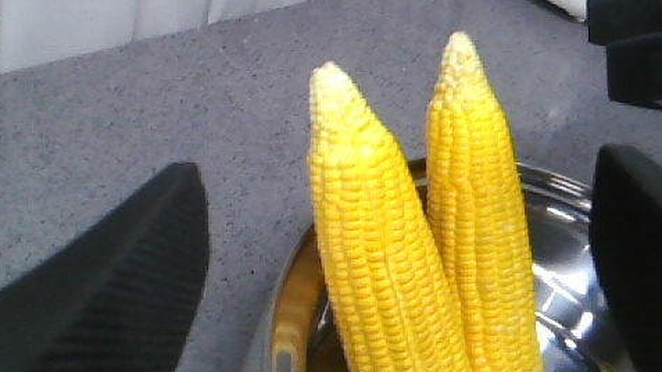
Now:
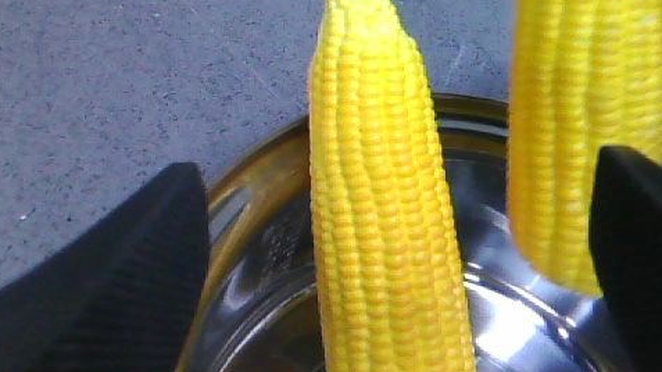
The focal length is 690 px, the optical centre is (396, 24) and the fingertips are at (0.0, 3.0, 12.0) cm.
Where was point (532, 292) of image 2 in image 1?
[545, 312]
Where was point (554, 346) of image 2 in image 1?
[563, 354]
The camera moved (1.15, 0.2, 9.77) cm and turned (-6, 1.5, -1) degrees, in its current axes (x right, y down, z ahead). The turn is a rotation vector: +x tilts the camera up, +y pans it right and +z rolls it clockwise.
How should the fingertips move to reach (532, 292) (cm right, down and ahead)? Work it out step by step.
Match in image 1: (545, 312)
Lens distortion: small
With the camera's turn undone = (545, 312) rotated by (6, -1.5, 1) degrees = (517, 231)
Disparity in y = 231 - 292 = -61 px
Pixels from centre = 231 - 24 = 207 px
Depth = (focal length * move down - pixels from centre * move ahead) / disparity = (690 * 0.2 - 207 * 9.77) / (-61) = (138 - 2022.39) / (-61) = -1884.39 / (-61) = 30.9 cm
Right of the camera = (x - centre x) * depth / focal length = (532 - 396) * 30.9 / 690 = 6.1 cm
Down from the camera = (y - centre y) * depth / focal length = (292 - 24) * 30.9 / 690 = 12.0 cm
From the fingertips = (right, down, depth) - fingertips = (6.1, 12.0, 30.9) - (0.0, 3.0, 12.0) = (6.1, 9.0, 18.9) cm
Between the fingers? no
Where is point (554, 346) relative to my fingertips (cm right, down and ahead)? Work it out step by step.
Match in image 1: (563, 354)
Lens distortion: small
With the camera's turn undone = (563, 354) rotated by (6, -1.5, 1) degrees = (532, 270)
Disparity in y = 270 - 346 = -76 px
Pixels from centre = 270 - 24 = 246 px
Depth = (focal length * move down - pixels from centre * move ahead) / disparity = (690 * 0.2 - 246 * 9.77) / (-76) = (138 - 2403.42) / (-76) = -2265.42 / (-76) = 29.8 cm
Right of the camera ~ 6.7 cm
Down from the camera ~ 13.7 cm
From the fingertips = (right, down, depth) - fingertips = (6.7, 13.7, 29.8) - (0.0, 3.0, 12.0) = (6.7, 10.7, 17.8) cm
Between the fingers? no
